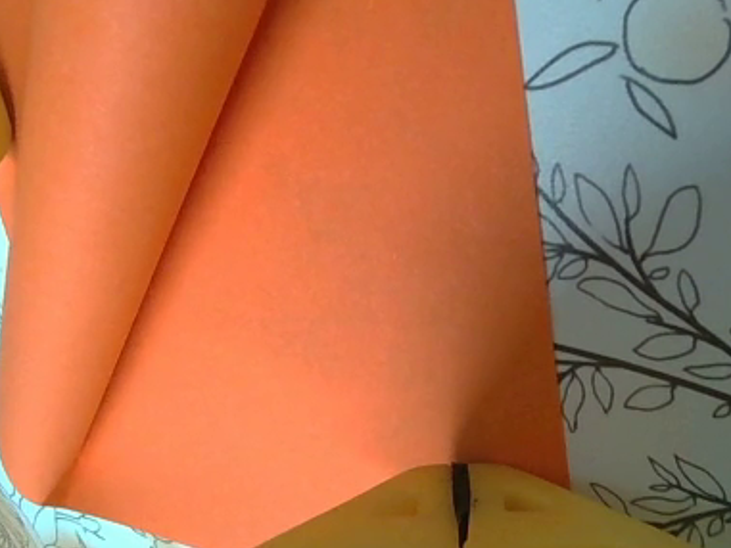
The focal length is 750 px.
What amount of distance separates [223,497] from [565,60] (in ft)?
0.31

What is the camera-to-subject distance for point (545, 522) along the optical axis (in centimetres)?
7.5

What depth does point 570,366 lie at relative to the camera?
0.08 meters

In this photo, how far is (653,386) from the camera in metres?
0.07

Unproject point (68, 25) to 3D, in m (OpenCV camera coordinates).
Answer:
(-0.030, -0.025, 0.078)

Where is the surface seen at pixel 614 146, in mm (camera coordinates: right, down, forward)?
(23, -12, 65)

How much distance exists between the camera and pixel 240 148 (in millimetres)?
91

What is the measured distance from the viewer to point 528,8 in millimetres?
65

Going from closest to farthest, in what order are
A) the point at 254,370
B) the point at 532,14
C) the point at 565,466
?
the point at 532,14
the point at 565,466
the point at 254,370

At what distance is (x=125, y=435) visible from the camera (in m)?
0.14

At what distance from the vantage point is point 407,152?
0.257ft

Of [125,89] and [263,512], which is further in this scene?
[263,512]

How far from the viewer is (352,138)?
8.1 centimetres

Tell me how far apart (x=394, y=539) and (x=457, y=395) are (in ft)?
0.07

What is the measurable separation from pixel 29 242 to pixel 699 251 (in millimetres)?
83

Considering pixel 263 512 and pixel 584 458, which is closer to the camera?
pixel 584 458

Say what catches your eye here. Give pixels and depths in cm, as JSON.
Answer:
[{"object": "sheet", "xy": [313, 257], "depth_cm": 9.2}]

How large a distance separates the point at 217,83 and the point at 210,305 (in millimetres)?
36
